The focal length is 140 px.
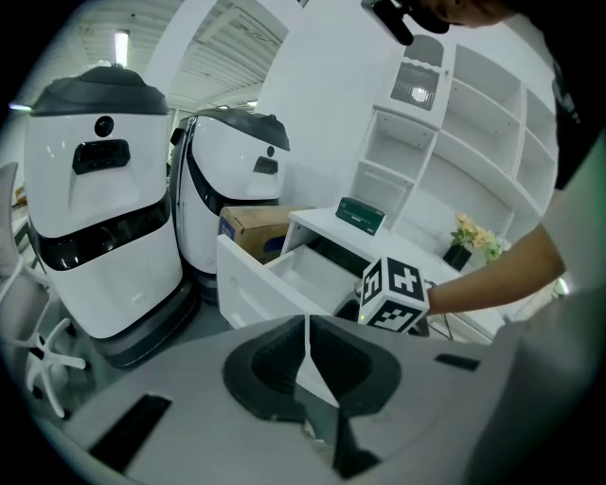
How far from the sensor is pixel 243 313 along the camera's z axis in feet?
0.762

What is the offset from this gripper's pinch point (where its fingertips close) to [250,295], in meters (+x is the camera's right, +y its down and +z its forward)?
(-0.087, 0.026, 0.088)

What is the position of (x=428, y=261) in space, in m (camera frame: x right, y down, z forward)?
(0.534, 0.086, 0.493)

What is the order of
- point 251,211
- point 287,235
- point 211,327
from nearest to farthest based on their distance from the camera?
point 287,235 → point 251,211 → point 211,327

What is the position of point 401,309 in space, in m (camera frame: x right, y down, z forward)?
(0.106, 0.073, 0.128)

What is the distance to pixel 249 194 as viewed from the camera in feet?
2.162

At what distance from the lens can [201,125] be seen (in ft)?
1.464

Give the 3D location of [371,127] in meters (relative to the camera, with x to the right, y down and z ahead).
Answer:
(0.301, -0.507, 0.495)

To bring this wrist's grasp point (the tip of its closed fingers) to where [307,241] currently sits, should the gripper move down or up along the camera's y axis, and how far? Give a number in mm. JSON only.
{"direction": "up", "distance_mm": 56}

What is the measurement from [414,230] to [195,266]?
1284mm

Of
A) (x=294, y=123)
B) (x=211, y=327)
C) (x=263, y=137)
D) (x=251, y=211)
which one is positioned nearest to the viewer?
(x=251, y=211)

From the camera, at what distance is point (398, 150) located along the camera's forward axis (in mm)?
636

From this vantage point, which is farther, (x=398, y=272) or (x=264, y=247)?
(x=264, y=247)

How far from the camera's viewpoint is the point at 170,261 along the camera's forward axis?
1.725ft

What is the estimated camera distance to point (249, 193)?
2.145ft

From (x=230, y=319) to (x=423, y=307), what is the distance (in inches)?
13.76

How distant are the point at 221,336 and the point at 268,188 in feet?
2.607

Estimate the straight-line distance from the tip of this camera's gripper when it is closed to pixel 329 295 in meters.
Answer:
0.370

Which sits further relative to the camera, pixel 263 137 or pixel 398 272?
pixel 263 137

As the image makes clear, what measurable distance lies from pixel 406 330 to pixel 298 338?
0.484 ft

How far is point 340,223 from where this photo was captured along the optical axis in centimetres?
46.4

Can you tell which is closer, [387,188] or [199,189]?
[199,189]

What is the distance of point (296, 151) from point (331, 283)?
0.961 m

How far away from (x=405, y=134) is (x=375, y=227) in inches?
22.28

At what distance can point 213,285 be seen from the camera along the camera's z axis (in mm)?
718

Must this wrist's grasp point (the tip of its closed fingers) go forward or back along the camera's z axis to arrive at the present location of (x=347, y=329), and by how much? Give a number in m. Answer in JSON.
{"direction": "back", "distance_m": 0.028}

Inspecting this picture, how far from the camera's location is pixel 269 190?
0.770 meters
